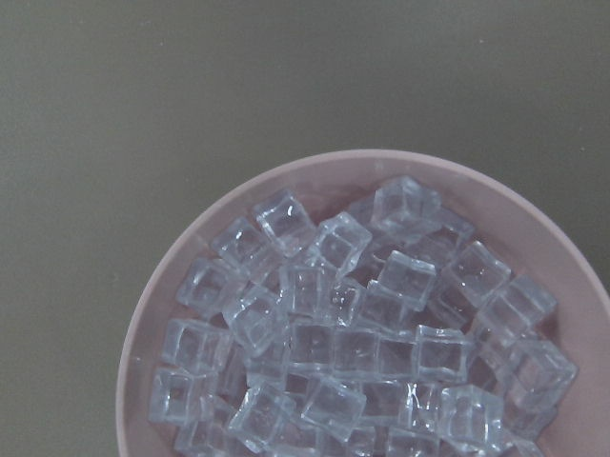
(1) How far does the point at (379,231) lie from the point of view of this shot? Reply in plain English.
Solution: Around 21.1 cm.
(2) distance camera the point at (560,227)
Reply in plain English.
Solution: Depth: 27.0 cm.
(3) Has the point at (292,396) got more than 50 cm of space between it and the camera? Yes or no?
Solution: no
